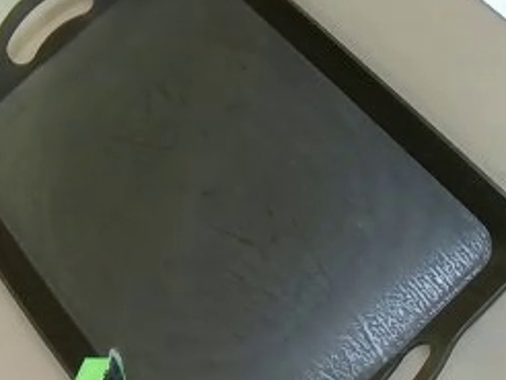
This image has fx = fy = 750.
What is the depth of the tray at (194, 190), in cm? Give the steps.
Actual span ≈ 29.1 cm
Edge pixels: (65, 367), (351, 57)
Span in pixels = √((351 - 65)² + (367 - 57)²) = 422 px
Depth = focal length × actual span / span in pixels = 750 × 29.1 / 422 = 51.7 cm
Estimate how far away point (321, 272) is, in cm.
48.9
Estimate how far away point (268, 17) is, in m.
0.557
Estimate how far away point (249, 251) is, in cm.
50.0
